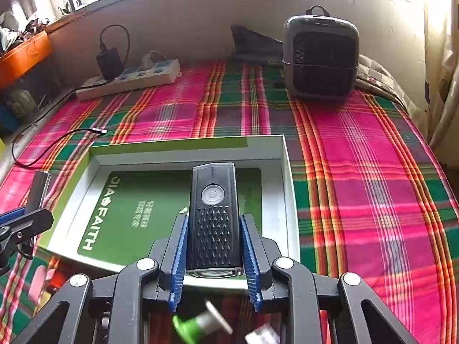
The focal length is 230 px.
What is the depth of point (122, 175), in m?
0.266
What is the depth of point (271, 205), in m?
0.207
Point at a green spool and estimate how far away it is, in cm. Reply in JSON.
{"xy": [199, 325], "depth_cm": 12.6}
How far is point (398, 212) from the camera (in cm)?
17.4
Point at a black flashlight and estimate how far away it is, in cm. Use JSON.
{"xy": [212, 212], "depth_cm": 11.5}
